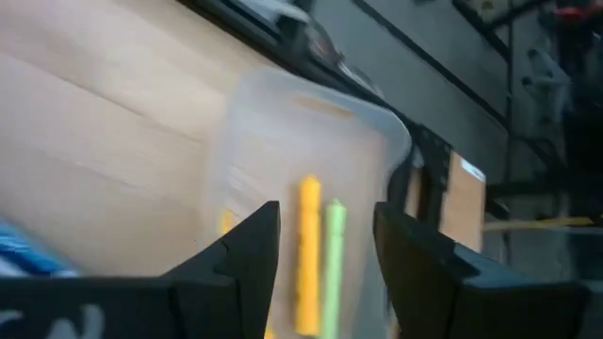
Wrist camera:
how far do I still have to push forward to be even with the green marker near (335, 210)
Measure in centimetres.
~13.6 centimetres
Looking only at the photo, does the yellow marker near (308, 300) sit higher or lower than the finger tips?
Lower
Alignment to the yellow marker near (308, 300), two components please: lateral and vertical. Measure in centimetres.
Left by 0.4 centimetres, then down by 12.0 centimetres
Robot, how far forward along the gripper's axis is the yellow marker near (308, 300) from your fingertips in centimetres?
~8.8 centimetres
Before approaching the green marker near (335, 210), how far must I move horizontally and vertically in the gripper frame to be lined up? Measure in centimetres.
Right by 2.0 centimetres, then down by 6.8 centimetres
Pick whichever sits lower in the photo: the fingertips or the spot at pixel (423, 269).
The spot at pixel (423, 269)
